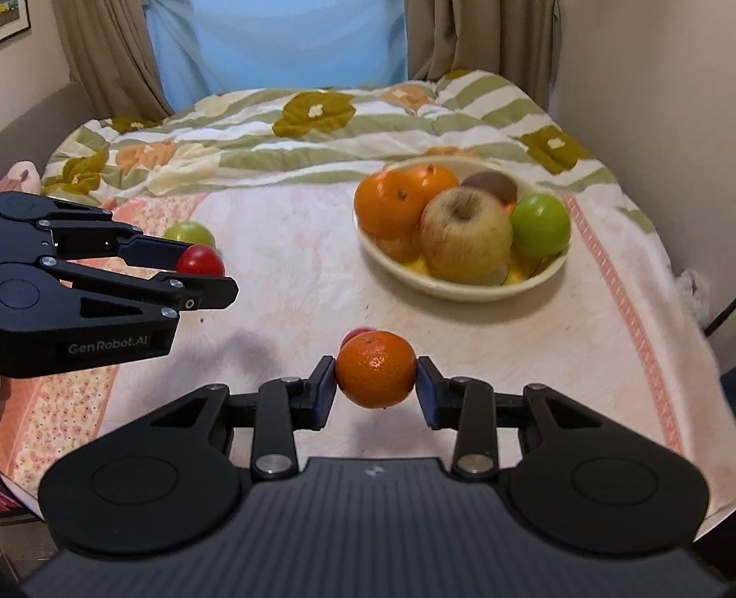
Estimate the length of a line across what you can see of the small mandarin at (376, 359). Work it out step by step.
Real size ≈ 3.2 cm
Edge pixels: (369, 408), (381, 331)
Size in pixels = √((381 - 369)² + (408 - 331)²) = 78 px
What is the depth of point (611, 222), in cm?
32.1
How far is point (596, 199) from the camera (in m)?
0.590
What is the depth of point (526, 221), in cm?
24.6
